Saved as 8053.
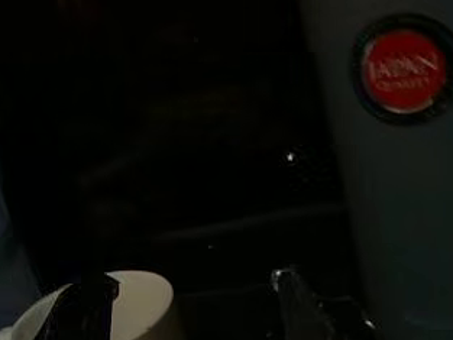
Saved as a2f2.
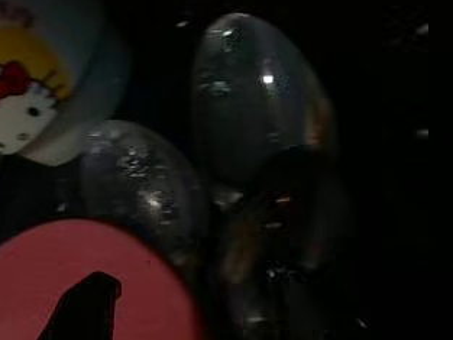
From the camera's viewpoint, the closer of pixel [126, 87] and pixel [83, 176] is pixel [83, 176].
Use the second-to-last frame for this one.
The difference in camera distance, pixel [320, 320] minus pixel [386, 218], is -9.8 in.
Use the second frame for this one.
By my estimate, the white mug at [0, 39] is 8.1 in from the camera.
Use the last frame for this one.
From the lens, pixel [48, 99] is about 8.7 in away.
